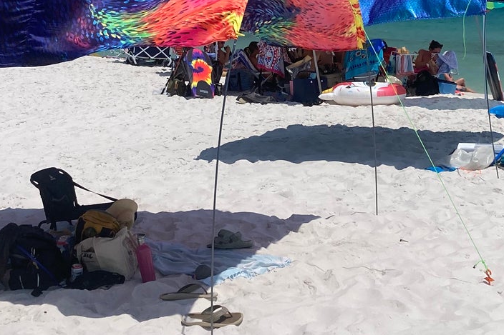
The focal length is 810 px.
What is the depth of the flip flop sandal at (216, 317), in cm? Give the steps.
Edges: (182, 325), (241, 313)
True size ≈ 37.5 cm
Apparent size = √((241 − 182)² + (325 − 313)²) = 60 px
Distance from the camera = focal length × true size / apparent size = 810 × 37.5 / 60 = 506.2 cm
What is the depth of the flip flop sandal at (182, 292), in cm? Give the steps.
Edges: (160, 299), (206, 286)
True size ≈ 32.5 cm
Apparent size = √((206 − 160)² + (299 − 286)²) = 48 px
Distance from the camera = focal length × true size / apparent size = 810 × 32.5 / 48 = 548.4 cm
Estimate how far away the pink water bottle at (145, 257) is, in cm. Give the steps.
Edges: (141, 237), (149, 282)
True size ≈ 33.3 cm
Apparent size = √((149 − 141)² + (282 − 237)²) = 46 px
Distance from the camera = focal length × true size / apparent size = 810 × 33.3 / 46 = 586.4 cm
